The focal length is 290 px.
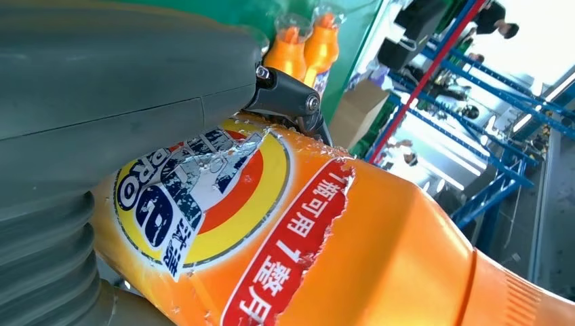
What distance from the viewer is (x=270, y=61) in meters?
0.50
